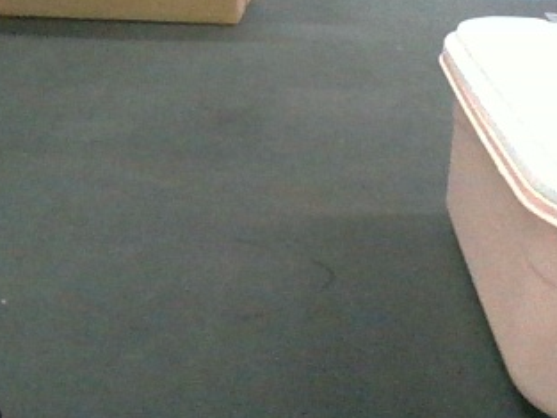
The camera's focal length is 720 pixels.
please estimate depth for the spot at column 465, row 36
Round it. Reply in plain English.

About 53 cm.

If you measured straight from the spot at column 415, row 258 to the spot at column 15, row 283 with a ruler, what would you get? Round it. Reply in plain English.

About 31 cm.

Is the camera more than 20 cm away from the spot at column 550, row 134? True or false?

True

How much deeper does the spot at column 415, row 258 sit in the image than the spot at column 520, row 134? Round it. Reply in plain English.

The spot at column 415, row 258 is 18 cm farther back.

Work out whether the spot at column 15, row 283 or the spot at column 182, row 86 is the more distant one. Reply in plain English.

The farther one is the spot at column 182, row 86.

